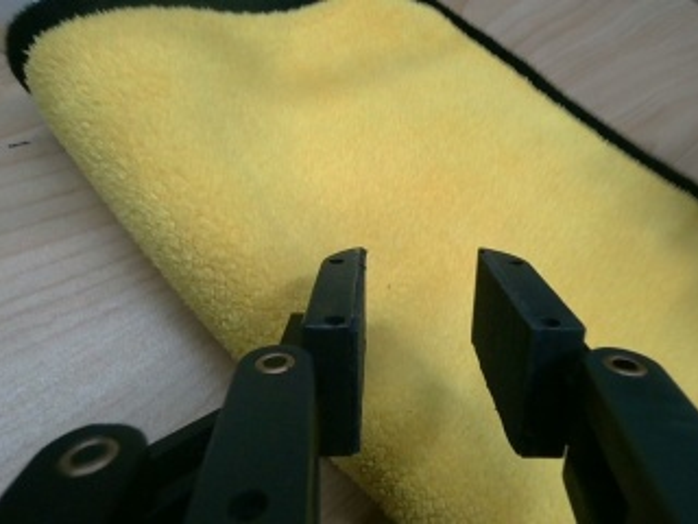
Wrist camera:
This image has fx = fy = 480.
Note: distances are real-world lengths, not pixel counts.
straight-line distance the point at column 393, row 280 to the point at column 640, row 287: 101 millimetres.
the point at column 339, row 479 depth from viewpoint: 95 millimetres.
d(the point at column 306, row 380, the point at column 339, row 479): 41 millimetres.
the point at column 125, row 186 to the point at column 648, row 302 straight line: 171 millimetres.
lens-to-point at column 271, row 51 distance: 171 millimetres.
